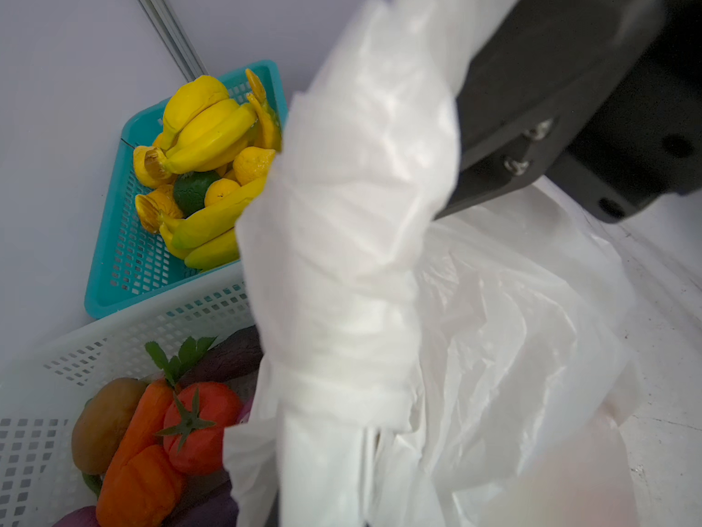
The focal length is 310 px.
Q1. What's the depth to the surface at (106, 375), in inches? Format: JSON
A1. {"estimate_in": 12.7}

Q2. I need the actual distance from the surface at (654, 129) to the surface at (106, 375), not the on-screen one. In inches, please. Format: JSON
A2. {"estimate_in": 17.8}

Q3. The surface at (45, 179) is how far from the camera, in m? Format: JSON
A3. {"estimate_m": 0.352}

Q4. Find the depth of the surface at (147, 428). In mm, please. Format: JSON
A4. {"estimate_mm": 281}

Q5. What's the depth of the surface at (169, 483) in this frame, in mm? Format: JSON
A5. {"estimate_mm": 253}

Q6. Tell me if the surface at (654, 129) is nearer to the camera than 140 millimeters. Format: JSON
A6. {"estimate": true}

